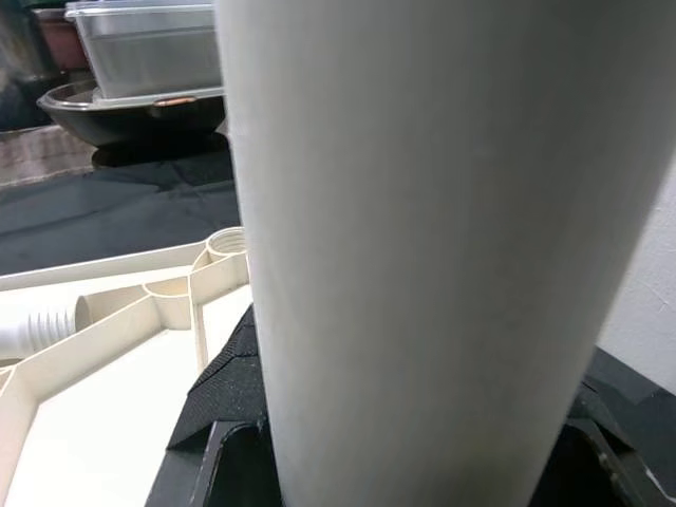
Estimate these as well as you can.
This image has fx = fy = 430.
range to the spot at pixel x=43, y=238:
0.475 metres
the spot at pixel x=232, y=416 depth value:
0.063 metres
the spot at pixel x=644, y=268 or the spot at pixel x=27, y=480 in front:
The spot at pixel x=27, y=480
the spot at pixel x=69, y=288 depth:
0.346 metres
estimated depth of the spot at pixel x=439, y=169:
0.041 metres
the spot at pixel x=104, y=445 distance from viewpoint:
0.244 metres
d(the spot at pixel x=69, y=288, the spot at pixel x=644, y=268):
0.432 metres
